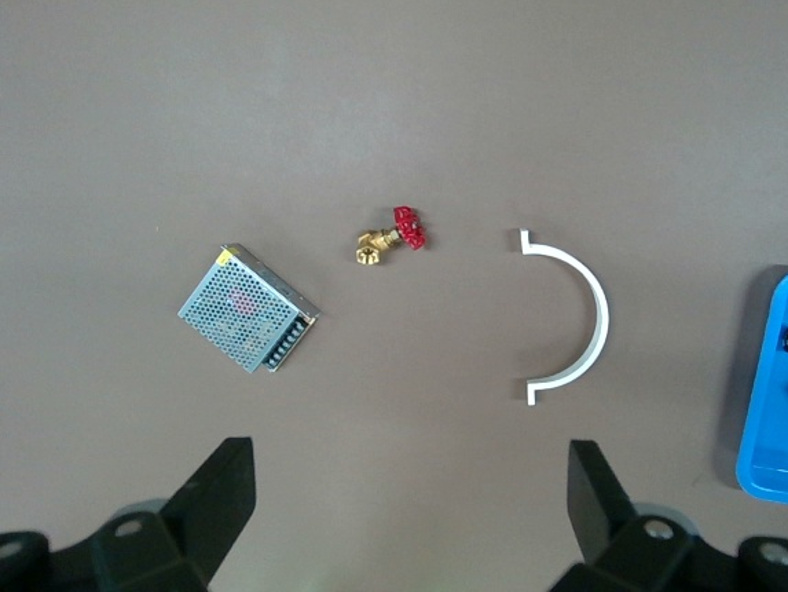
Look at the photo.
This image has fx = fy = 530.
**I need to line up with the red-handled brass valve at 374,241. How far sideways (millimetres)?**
left by 67 millimetres

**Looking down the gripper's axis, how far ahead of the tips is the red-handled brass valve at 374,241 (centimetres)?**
42.8 centimetres

